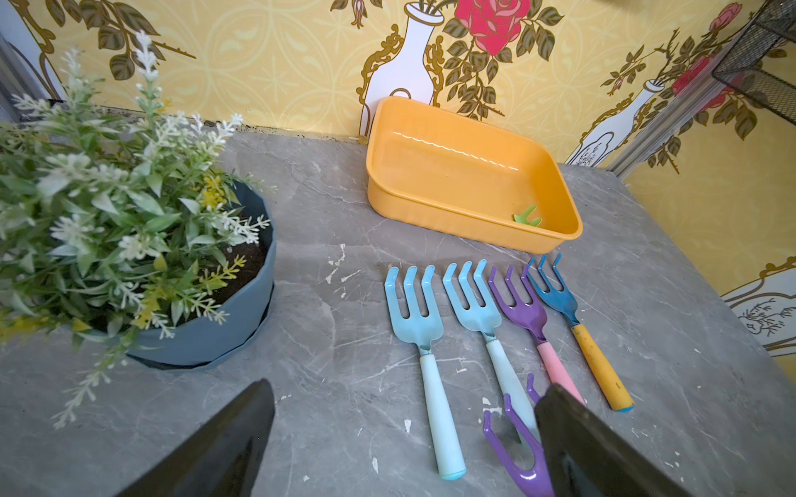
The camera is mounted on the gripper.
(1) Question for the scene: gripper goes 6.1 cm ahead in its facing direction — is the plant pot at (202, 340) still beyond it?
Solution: yes
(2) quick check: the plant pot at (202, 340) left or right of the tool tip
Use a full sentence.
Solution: To center on the plant pot at (202, 340), the arm must translate left.
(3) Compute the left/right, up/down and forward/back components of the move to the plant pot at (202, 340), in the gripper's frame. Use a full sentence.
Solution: In the end effector's own frame, reaching the plant pot at (202, 340) takes a move of 13.9 cm to the left, 5.9 cm down and 8.2 cm forward.
